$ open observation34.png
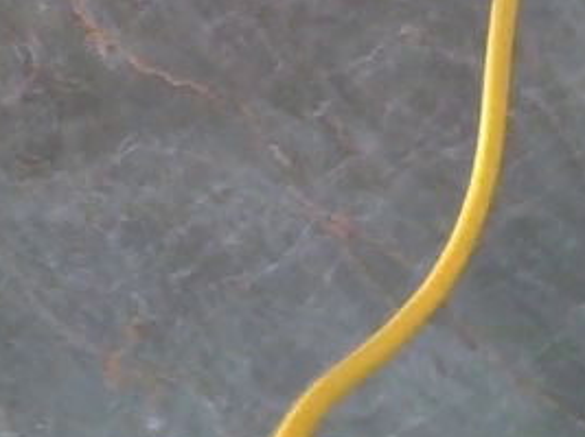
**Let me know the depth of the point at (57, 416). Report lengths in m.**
0.312

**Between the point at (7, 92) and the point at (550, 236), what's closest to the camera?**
point at (550, 236)

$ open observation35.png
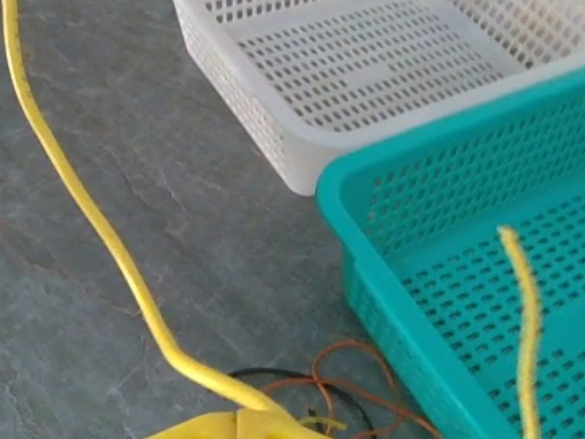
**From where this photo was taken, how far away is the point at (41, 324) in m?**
0.382

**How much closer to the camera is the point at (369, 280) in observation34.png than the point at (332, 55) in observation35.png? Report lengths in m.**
0.253

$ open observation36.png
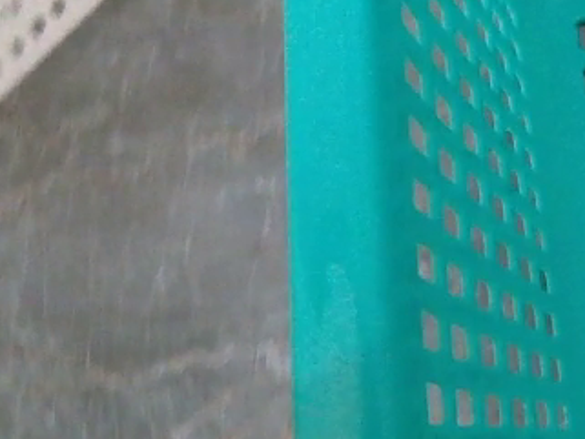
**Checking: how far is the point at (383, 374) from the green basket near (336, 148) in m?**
0.029

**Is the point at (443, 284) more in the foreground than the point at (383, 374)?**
nope

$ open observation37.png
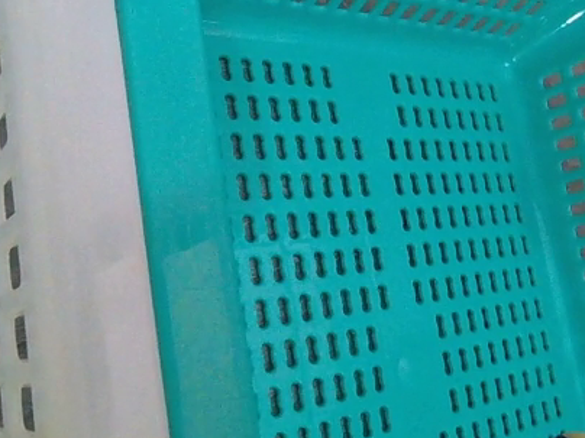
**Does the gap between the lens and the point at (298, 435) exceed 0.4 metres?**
nope

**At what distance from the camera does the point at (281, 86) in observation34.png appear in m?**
0.379

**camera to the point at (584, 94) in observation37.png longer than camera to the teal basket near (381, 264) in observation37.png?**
yep

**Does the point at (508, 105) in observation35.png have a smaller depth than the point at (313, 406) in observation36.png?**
nope

